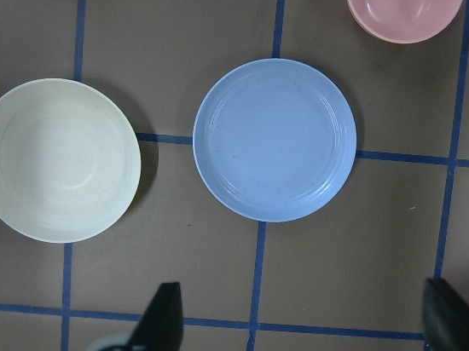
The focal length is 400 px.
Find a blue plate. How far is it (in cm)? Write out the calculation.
Location: (275, 129)
Edges: (193, 140), (356, 140)
Apparent size = 356 − 193 = 163 px
Real size ≈ 20.2 cm
Depth = focal length × real size / apparent size = 400 × 20.2 / 163 = 49.6 cm
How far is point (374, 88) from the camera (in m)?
0.508
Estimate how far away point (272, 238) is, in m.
0.520
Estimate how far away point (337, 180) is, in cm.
50.2
